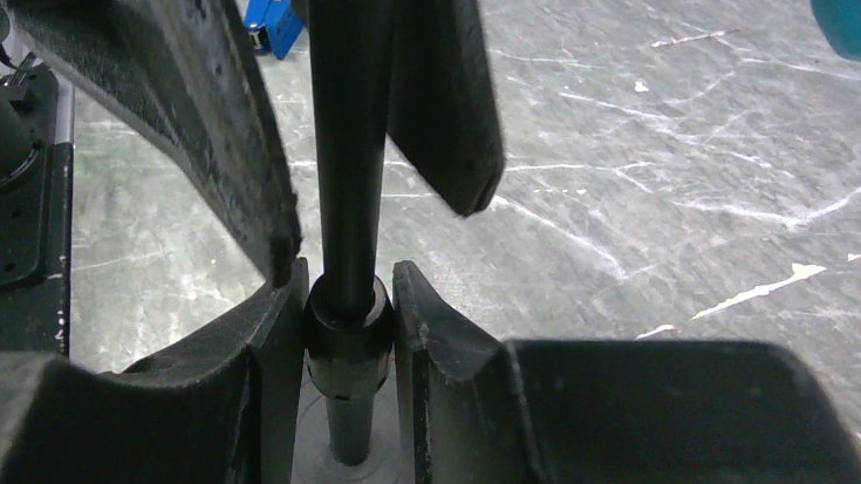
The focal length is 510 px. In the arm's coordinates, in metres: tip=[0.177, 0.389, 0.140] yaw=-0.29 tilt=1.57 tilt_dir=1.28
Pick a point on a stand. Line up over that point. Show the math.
Stand: at (346, 106)
Going straight down, the gripper lands at: (359, 417)
Offset right in the picture ≈ 0.001 m
Offset up in the picture ≈ -0.021 m (as if seen from straight overhead; perspective puts the point's pixel above the landing spot)
Picture right, in the arm's axes = (cos(yaw), sin(yaw)) = (cos(-0.29), sin(-0.29)) = (0.958, -0.286)
Picture up, in the arm's axes = (-sin(yaw), cos(yaw)) = (0.286, 0.958)
Move = offset right * picture right + offset up * picture up = 0.001 * (0.958, -0.286) + (-0.021) * (0.286, 0.958) = (-0.005, -0.020) m
Goal = tip + move = (0.177, 0.389) + (-0.005, -0.020) = (0.172, 0.369) m
Distance to move = sqrt((-0.005)^2 + (-0.020)^2) = 0.021 m
Lined up before moving (within 0.02 m)? 0.021 >= 0.02, so no
